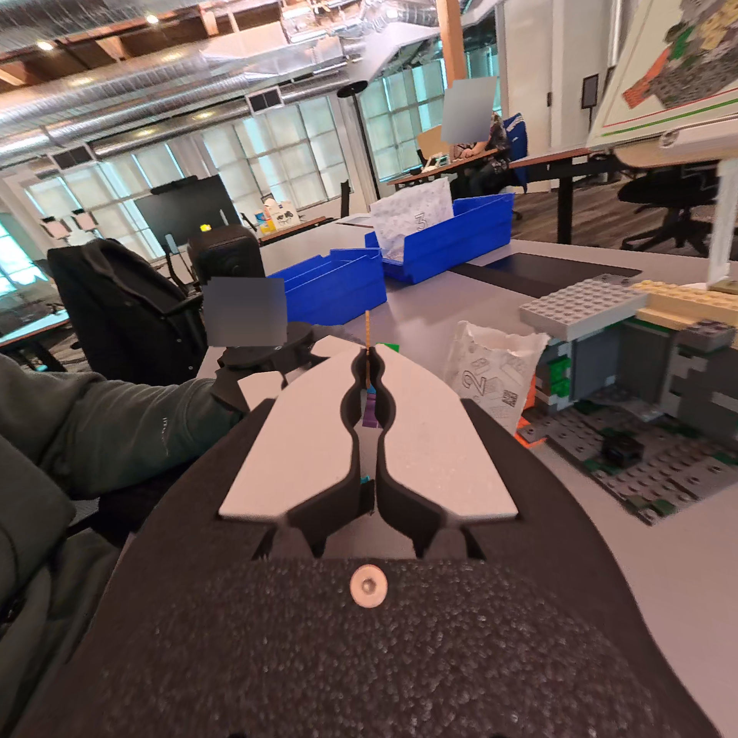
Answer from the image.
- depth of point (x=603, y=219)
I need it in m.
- 2.92 metres
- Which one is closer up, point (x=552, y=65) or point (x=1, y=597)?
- point (x=1, y=597)
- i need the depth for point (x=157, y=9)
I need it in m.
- 2.52 metres
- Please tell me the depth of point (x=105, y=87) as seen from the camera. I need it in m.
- 3.72 metres
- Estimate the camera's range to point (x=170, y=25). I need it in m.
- 3.61 metres
